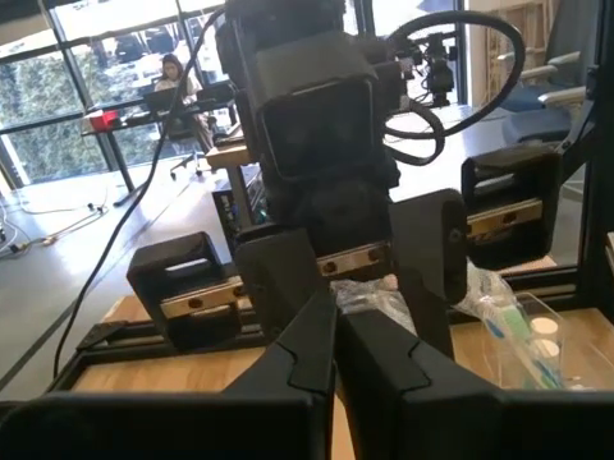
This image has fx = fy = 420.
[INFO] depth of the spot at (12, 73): 4.28m.
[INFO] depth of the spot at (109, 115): 3.96m.
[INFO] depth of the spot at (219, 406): 0.03m.
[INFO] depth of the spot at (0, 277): 3.26m.
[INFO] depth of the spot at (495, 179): 0.19m.
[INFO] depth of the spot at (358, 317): 0.09m.
